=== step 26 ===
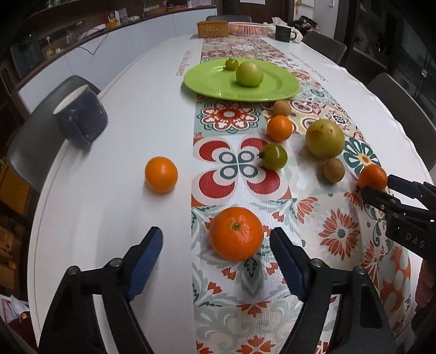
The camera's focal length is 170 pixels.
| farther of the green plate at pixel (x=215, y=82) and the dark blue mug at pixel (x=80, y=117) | the green plate |
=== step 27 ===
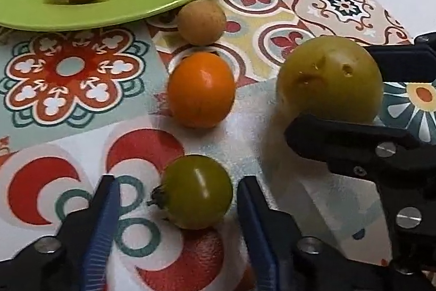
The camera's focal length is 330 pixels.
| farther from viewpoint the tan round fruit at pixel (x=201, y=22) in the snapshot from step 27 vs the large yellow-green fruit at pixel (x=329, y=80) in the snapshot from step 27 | the tan round fruit |
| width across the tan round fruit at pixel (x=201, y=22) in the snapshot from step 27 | 3 centimeters |
